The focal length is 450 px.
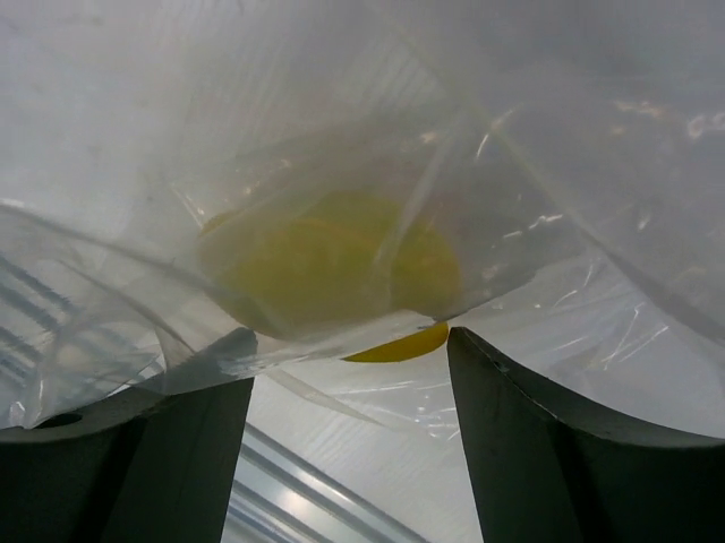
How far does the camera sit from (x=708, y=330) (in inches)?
6.53

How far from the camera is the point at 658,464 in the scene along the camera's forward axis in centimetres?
4.6

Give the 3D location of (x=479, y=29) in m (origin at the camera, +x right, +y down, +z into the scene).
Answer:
(0.038, -0.079, 0.141)

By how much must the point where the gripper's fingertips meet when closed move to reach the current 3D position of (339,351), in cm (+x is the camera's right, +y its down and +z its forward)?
(-0.6, 1.1, 3.5)

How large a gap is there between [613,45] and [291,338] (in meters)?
0.157

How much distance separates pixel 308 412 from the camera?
0.224 meters

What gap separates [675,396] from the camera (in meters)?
0.179

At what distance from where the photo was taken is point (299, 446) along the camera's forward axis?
236mm

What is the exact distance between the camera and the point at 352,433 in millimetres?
224

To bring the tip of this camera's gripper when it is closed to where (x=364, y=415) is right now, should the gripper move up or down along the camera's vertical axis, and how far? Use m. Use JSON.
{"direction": "down", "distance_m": 0.049}

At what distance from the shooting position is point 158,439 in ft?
0.249

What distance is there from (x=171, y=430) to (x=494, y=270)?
0.411 feet

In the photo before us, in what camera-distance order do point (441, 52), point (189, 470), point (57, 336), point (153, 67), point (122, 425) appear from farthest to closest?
point (57, 336) → point (153, 67) → point (441, 52) → point (189, 470) → point (122, 425)

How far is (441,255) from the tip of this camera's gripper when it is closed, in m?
0.048

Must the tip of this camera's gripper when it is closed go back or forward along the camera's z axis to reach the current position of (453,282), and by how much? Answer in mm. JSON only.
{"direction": "forward", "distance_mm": 22}

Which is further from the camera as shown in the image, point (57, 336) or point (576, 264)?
point (57, 336)

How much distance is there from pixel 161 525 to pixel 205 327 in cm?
13.8

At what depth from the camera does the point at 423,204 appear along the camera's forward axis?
0.539 ft

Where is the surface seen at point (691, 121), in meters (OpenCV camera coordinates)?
(0.105, -0.049, 0.140)

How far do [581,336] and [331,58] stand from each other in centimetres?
14.1

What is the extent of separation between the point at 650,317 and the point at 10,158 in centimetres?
27.9

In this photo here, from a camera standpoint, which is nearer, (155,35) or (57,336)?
(155,35)

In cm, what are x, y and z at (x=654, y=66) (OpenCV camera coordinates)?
(9.0, -6.5, 13.6)

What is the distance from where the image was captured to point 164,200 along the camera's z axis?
0.623 ft

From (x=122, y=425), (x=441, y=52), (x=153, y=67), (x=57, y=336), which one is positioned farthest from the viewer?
(x=57, y=336)

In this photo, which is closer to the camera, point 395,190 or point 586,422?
point 586,422

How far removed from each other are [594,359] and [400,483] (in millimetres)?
119
